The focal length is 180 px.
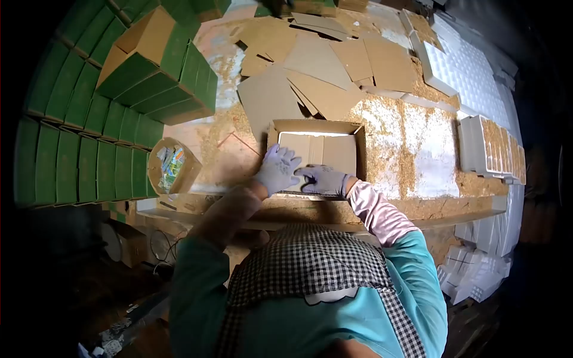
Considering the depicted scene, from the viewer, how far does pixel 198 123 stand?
2.199ft

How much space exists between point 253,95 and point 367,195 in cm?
50.3

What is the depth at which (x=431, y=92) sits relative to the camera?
56.8cm

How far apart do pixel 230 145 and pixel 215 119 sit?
136mm

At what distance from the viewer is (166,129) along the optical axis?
2.201 feet

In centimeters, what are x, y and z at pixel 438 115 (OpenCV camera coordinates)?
(68.1, -28.9, 63.4)

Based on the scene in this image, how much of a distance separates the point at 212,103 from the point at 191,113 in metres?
0.093

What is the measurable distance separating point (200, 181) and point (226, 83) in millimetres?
422

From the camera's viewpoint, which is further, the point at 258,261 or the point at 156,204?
the point at 156,204

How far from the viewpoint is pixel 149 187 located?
58.5 centimetres

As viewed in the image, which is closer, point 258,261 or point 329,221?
point 258,261

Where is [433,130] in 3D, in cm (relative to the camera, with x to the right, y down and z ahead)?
(62.5, -20.7, 63.1)

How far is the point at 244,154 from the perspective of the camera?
64.3 cm

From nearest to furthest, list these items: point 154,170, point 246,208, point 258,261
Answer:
point 258,261
point 246,208
point 154,170

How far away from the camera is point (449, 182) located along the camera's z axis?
62.0 cm

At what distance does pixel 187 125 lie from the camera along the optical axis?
666 mm

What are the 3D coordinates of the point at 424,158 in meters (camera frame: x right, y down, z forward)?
(0.549, -0.077, 0.627)

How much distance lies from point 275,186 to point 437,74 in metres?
0.789

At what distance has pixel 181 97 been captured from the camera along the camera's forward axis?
0.469 meters

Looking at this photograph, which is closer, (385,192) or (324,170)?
(324,170)

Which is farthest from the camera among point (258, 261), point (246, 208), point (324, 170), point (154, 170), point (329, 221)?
point (329, 221)

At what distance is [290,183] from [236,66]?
59.0 centimetres

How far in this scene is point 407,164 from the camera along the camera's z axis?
0.623 m
